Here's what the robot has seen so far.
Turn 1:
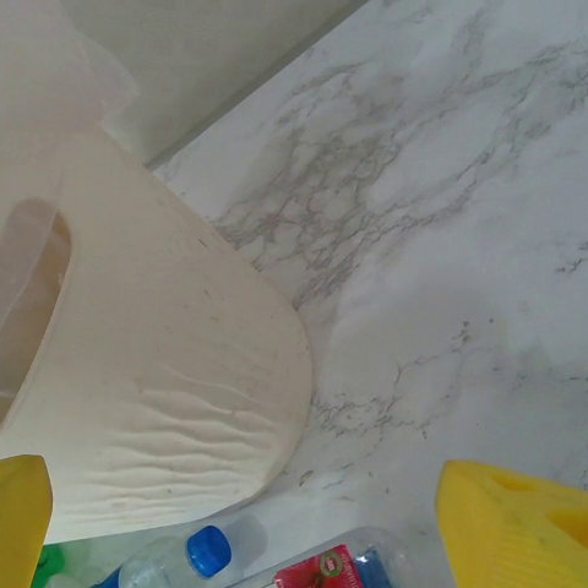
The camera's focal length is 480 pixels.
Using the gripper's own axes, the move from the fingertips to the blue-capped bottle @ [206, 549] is 3 centimetres left, 23 centimetres down and 16 centimetres forward.
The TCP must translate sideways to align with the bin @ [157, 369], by 4 centimetres left.
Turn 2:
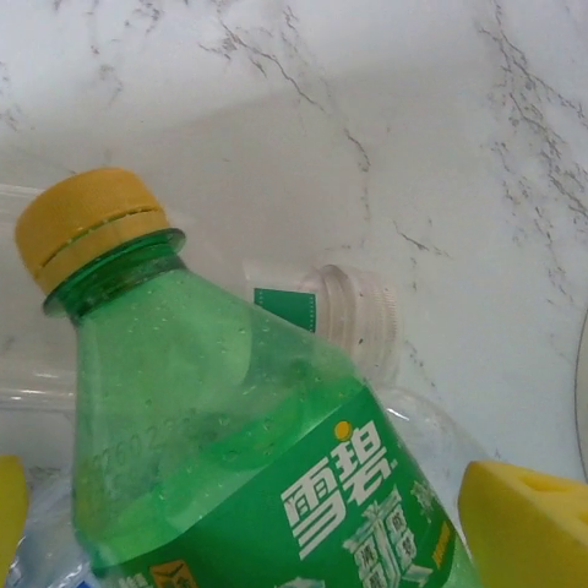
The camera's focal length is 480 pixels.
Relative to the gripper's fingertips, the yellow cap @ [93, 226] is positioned 3 centimetres left, 5 centimetres up and 2 centimetres forward.
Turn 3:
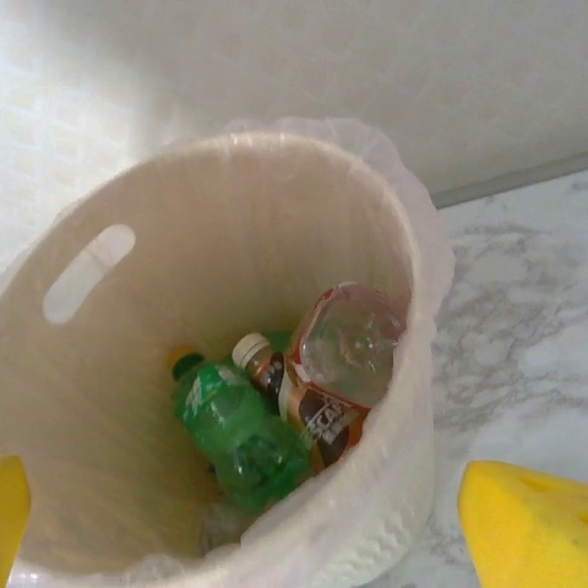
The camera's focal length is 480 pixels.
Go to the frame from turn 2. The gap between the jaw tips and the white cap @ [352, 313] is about 7 centimetres.
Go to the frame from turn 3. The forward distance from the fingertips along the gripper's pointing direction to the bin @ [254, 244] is 29 centimetres.
